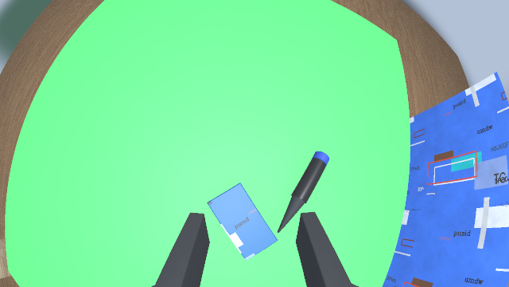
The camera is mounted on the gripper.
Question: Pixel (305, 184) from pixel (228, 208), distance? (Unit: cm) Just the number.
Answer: 8.0

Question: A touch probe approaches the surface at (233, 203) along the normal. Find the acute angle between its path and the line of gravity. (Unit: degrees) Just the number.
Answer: 0

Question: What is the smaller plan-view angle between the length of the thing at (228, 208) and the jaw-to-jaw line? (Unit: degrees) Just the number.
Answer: 58

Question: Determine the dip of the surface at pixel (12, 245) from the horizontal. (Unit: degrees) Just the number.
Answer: 0

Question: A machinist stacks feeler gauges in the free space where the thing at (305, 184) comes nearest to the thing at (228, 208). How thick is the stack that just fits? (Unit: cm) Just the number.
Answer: 0.5

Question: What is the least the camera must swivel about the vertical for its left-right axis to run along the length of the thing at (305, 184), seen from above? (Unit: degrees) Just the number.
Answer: 56

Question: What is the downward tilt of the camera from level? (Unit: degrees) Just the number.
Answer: 74

